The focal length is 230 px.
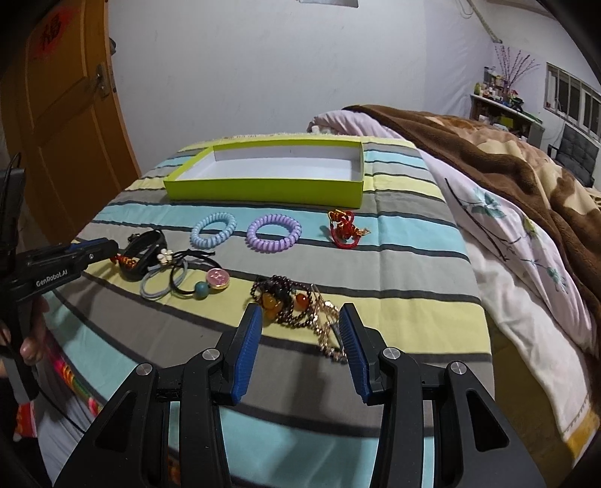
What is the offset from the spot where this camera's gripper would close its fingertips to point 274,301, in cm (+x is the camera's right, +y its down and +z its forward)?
(-1.8, -0.3, 2.2)

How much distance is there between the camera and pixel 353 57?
1059 mm

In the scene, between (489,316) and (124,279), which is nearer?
(124,279)

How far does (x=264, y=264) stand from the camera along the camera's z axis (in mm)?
203

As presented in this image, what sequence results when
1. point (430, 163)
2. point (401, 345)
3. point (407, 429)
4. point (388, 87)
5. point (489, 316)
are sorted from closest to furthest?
point (407, 429) → point (401, 345) → point (489, 316) → point (430, 163) → point (388, 87)

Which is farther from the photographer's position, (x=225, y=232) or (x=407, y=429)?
(x=225, y=232)

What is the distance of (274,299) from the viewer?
0.494ft

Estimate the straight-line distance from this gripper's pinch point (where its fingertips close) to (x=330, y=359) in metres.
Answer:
0.039

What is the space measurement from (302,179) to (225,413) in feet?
0.745

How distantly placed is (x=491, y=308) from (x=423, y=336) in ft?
0.908

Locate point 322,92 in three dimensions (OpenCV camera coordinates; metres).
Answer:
(0.148, -1.003, 1.202)

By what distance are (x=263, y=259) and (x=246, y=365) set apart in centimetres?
13.1

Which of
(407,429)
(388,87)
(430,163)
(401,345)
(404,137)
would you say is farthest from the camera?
(388,87)

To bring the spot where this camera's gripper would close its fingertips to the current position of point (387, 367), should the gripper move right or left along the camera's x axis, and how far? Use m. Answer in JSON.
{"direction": "right", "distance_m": 0.030}

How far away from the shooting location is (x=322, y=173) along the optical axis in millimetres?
321

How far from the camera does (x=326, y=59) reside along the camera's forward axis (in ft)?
3.430

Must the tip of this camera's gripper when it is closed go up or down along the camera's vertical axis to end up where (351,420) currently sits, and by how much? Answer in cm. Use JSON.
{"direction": "down", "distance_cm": 6.2}

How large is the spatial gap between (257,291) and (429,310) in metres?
0.136

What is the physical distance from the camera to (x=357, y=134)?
59.3cm

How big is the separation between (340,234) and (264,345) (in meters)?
0.126

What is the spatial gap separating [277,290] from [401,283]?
3.92 inches

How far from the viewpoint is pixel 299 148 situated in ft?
1.200

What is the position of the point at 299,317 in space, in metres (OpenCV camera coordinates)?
(0.000, 0.046, 0.159)

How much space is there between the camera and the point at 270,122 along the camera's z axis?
1255mm

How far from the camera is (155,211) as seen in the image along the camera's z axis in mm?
294

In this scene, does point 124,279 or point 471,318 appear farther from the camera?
point 124,279

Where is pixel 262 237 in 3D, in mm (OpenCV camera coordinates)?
(-37, -14, 230)
